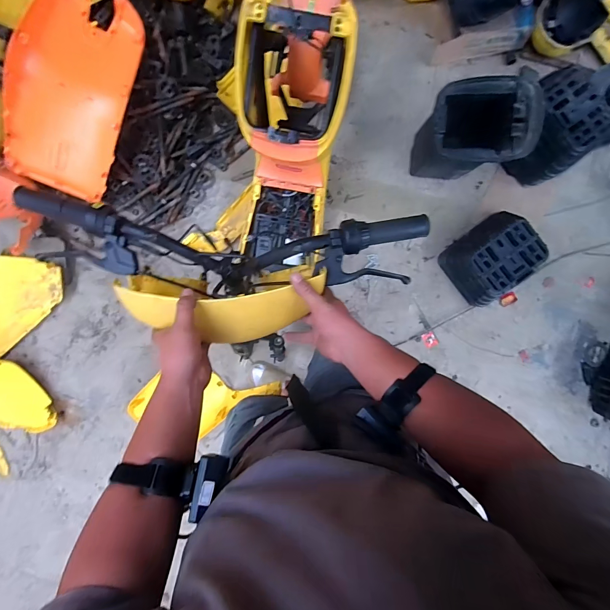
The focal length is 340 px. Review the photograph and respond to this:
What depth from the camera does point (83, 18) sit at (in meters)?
1.05

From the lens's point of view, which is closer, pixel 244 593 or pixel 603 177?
pixel 244 593

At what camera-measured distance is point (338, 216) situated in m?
1.33

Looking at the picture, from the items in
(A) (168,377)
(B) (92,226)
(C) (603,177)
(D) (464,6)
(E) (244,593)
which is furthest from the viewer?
(C) (603,177)

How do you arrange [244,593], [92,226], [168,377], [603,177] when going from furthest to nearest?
[603,177]
[92,226]
[168,377]
[244,593]

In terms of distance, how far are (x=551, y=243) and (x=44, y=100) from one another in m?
1.90

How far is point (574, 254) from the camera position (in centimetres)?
135.1

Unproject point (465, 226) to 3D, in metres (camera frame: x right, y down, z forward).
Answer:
(0.652, -0.321, 1.361)

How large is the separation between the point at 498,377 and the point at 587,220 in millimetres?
712

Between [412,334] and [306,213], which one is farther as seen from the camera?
[412,334]

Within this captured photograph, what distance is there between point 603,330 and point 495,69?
1132mm

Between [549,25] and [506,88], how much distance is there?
1.709ft

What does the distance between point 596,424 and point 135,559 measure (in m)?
1.77

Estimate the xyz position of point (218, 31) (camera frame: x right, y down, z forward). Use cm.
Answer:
(-32.1, -101.8, 124.9)

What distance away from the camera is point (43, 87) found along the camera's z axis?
3.445 feet

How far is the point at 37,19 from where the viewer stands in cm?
98.7

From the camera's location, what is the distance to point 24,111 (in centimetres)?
105.7

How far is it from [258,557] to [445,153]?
115.7 cm

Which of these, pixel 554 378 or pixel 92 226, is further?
pixel 554 378

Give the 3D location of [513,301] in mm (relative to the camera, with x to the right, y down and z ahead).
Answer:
(849, -13, 1363)

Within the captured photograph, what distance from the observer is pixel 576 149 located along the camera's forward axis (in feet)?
3.58

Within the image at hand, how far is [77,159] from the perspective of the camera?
116.9 cm

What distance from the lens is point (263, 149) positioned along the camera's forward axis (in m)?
0.87
